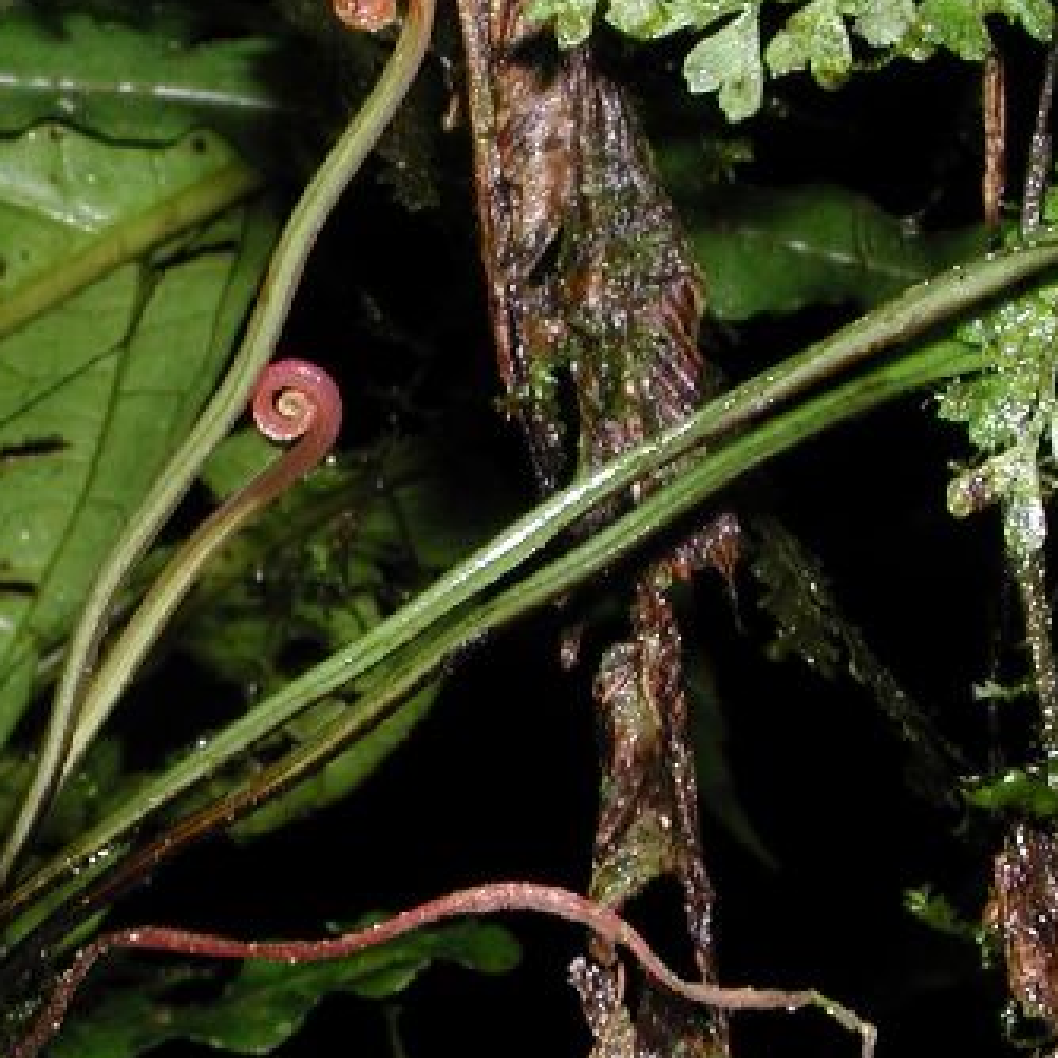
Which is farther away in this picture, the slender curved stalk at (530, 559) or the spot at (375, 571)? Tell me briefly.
It would be the spot at (375, 571).

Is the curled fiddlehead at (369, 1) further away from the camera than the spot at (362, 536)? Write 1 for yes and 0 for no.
0

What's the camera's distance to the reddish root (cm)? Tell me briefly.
About 33.8 cm from the camera.

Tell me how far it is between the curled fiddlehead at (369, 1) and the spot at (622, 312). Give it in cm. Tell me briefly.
Around 4.5 cm, point to point.

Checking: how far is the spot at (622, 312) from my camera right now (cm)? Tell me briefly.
The depth is 34.5 cm.

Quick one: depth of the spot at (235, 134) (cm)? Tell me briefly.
41.5 cm or so.

